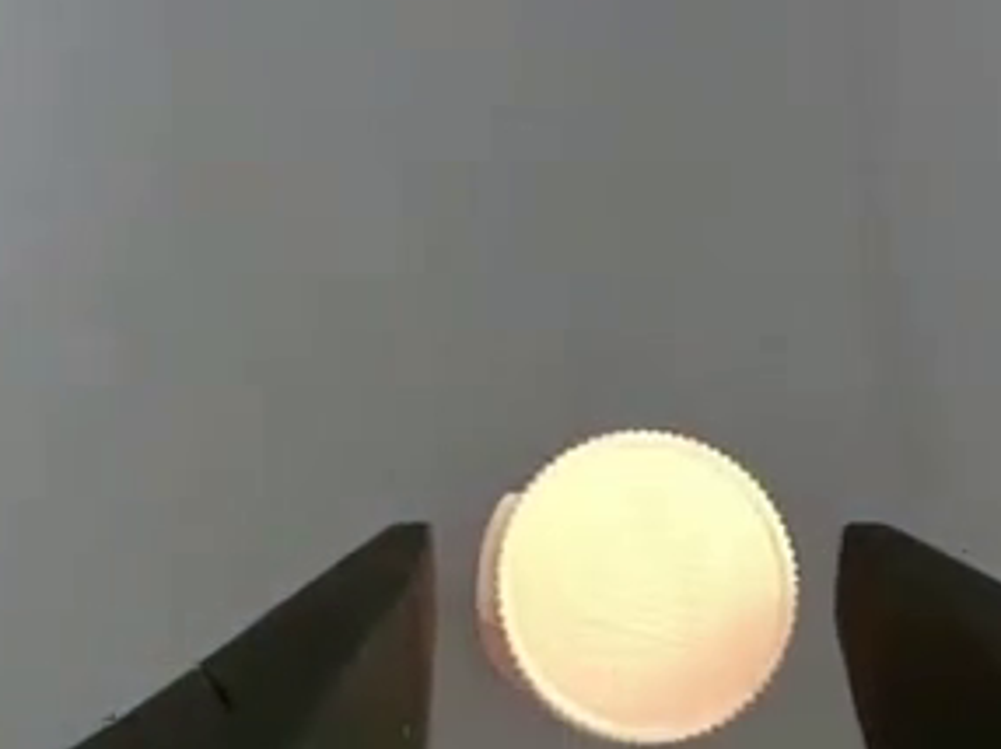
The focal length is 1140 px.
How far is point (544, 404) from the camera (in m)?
0.16
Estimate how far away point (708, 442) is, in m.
0.16
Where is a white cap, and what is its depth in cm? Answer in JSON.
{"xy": [642, 593], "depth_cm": 9.0}
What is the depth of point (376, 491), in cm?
15.5
